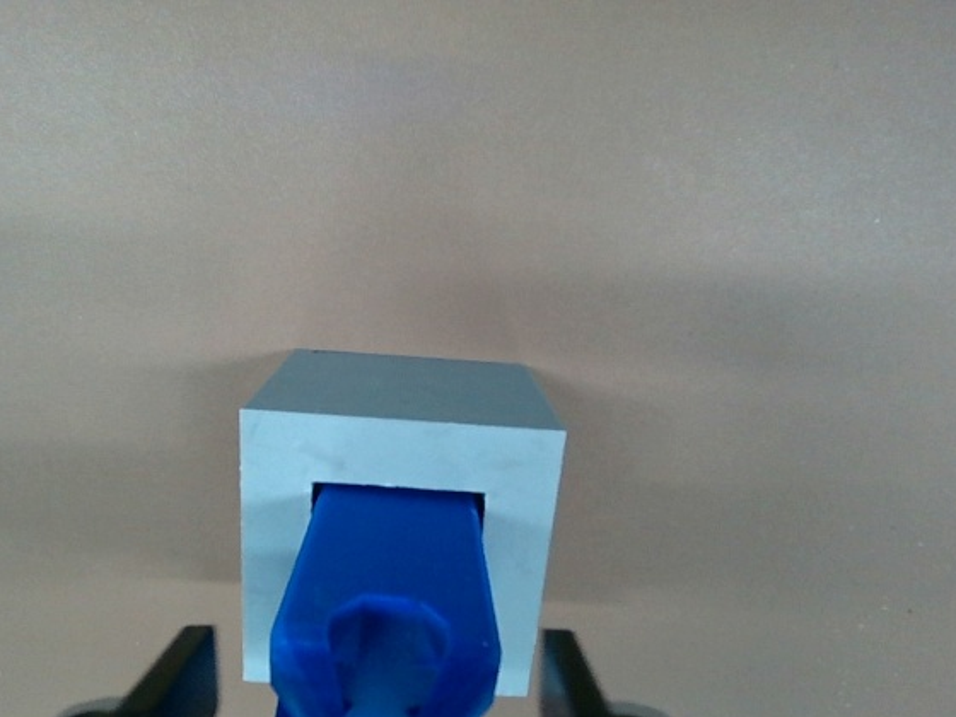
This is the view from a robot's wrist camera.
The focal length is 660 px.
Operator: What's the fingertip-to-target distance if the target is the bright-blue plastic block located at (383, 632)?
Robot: 15 millimetres
